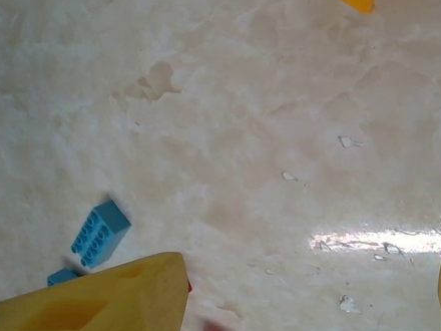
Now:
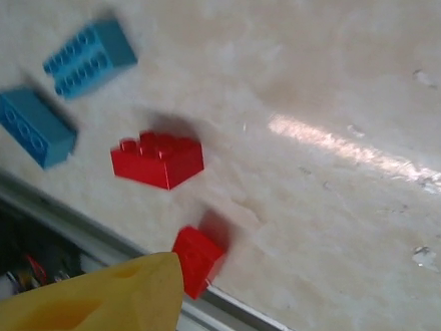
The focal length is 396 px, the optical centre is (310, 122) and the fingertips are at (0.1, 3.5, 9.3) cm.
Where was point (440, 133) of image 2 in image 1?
[312, 208]
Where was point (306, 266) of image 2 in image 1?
out of view
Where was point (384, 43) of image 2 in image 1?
[258, 162]
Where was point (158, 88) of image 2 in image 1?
[147, 238]
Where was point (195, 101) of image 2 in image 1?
[171, 239]
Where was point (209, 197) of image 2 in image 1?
[203, 310]
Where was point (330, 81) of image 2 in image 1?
[240, 197]
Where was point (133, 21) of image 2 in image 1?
[122, 197]
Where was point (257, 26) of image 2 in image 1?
[189, 176]
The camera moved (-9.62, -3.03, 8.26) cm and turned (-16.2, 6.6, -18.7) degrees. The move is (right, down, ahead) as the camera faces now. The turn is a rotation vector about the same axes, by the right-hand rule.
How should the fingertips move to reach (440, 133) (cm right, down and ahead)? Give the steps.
Match in image 1: (312, 208)
Lens distortion: small
Without the rotation = (312, 208) rotated by (16.2, -6.6, 18.7) degrees = (258, 85)
Parallax in x = 258 - 440 = -182 px
Pixels from centre = 258 - 310 = -52 px
Depth = (focal length * move right - pixels from centre * move ahead) / parallax = (396 * (-9.62) - (-52) * 8.26) / (-182) = (-3809.52 - (-429.52)) / (-182) = -3380 / (-182) = 18.6 cm
Right of the camera = (x - centre x) * depth / focal length = (440 - 310) * 18.6 / 396 = 6.1 cm
Down from the camera = (y - centre y) * depth / focal length = (133 - 122) * 18.6 / 396 = 0.5 cm
Offset = (right, down, depth) - fingertips = (6.1, 0.5, 18.6) - (0.1, 3.5, 9.3) = (6.0, -3.0, 9.3) cm
Would the fingertips close on that exact spot? no
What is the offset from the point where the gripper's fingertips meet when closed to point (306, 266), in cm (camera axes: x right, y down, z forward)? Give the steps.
Match in image 1: out of view, so can't triangulate
Estimated depth ~ 25.0 cm
Right of the camera = (x - centre x) * depth / focal length = (306 - 310) * 25.0 / 396 = -0.3 cm
Down from the camera = (y - centre y) * depth / focal length = (266 - 122) * 25.0 / 396 = 9.1 cm
Offset = (right, down, depth) - fingertips = (-0.3, 9.1, 25.0) - (0.1, 3.5, 9.3) = (-0.4, 5.6, 15.7) cm
Would the fingertips close on that exact spot? no
